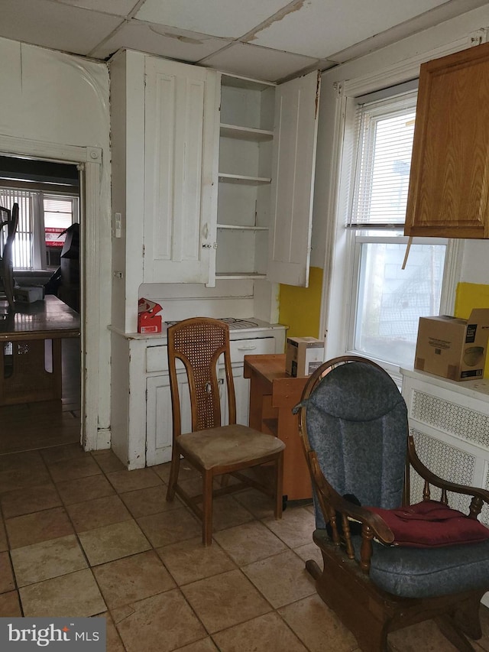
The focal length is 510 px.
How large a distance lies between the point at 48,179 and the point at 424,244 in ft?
19.8

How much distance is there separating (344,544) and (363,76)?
103 inches

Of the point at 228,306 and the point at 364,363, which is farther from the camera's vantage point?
the point at 228,306

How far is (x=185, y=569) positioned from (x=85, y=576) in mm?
462

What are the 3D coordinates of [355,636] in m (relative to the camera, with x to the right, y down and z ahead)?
(0.44, 1.24, 2.05)

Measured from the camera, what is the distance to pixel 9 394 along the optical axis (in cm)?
459

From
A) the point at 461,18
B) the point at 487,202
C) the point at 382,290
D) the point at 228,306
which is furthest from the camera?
the point at 228,306

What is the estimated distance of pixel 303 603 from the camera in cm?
227

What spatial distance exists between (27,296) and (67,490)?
3092 mm

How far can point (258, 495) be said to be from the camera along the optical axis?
3.20 m

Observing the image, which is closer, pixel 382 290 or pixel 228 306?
pixel 382 290

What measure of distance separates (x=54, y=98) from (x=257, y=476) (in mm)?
2760

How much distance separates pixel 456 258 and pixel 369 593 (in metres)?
1.63

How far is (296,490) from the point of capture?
10.1 feet

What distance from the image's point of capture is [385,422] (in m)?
2.32

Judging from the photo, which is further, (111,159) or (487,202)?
(111,159)

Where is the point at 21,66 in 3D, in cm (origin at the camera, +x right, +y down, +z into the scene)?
(-138, -159, 316)

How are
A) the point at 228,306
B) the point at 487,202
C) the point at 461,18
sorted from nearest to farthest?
1. the point at 487,202
2. the point at 461,18
3. the point at 228,306

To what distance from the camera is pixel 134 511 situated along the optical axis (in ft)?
9.71

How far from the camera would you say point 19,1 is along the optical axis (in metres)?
2.51

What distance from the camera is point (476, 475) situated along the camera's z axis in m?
2.27

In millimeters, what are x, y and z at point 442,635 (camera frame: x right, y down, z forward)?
(816, 1279, 2119)

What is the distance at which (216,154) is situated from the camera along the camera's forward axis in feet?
11.5
